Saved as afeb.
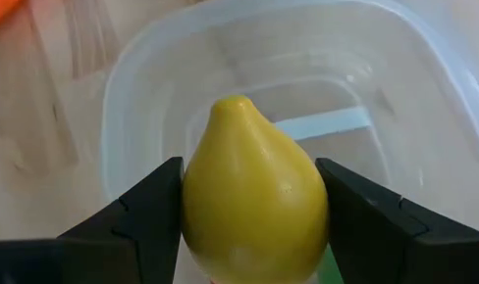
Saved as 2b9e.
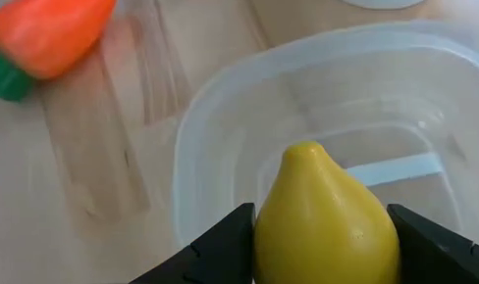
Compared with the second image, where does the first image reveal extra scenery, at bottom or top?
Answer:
Bottom.
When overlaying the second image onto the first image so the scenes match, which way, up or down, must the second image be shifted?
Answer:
Up.
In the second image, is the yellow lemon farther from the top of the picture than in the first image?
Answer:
Yes.
